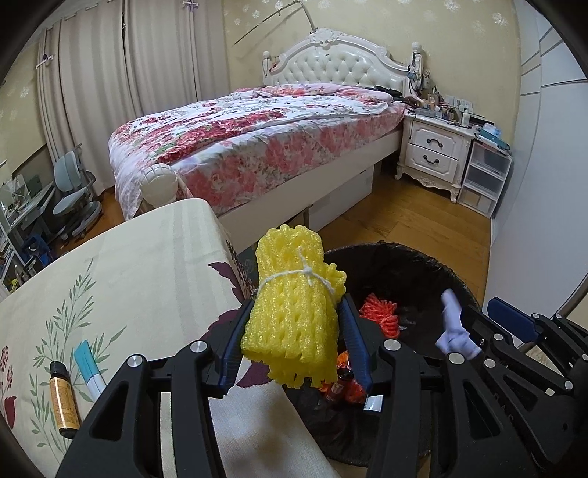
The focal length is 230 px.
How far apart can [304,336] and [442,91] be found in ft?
6.99

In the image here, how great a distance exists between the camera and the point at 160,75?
1.70m

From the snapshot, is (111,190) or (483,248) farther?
(111,190)

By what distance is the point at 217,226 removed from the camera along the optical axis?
253mm

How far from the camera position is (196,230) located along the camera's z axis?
9.34 inches

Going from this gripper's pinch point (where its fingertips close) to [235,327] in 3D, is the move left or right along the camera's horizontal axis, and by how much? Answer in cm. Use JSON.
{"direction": "left", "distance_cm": 2.4}

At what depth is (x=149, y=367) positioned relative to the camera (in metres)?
0.06

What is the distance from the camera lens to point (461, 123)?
3.752ft

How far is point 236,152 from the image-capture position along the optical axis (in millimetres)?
567

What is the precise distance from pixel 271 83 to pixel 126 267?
113.26 inches

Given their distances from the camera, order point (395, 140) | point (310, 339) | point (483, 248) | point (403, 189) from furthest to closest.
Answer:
point (403, 189), point (395, 140), point (483, 248), point (310, 339)

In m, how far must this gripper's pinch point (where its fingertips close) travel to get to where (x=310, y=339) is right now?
0.05

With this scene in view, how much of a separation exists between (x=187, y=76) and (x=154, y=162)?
8.591ft

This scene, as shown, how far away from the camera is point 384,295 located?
32.4cm

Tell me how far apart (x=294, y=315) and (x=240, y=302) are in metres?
0.10

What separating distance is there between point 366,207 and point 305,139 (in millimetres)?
748

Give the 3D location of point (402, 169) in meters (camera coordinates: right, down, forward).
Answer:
(0.830, -0.603, 1.536)

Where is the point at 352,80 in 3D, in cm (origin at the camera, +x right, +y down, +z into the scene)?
(52.7, -154.3, 162.7)

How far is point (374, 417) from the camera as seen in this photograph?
19.8 centimetres

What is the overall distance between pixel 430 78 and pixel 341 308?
213.2cm

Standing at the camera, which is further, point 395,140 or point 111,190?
point 111,190

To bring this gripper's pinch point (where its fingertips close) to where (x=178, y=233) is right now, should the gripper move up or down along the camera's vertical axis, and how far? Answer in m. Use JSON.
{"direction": "up", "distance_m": 0.050}

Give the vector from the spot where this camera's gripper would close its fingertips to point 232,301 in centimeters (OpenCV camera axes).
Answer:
(-5.0, 0.8, 3.9)

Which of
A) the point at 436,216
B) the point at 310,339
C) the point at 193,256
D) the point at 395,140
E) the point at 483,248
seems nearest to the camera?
the point at 310,339

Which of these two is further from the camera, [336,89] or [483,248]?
[336,89]

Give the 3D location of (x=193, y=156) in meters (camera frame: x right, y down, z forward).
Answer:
(-0.262, -0.235, 0.506)

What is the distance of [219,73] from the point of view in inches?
88.08
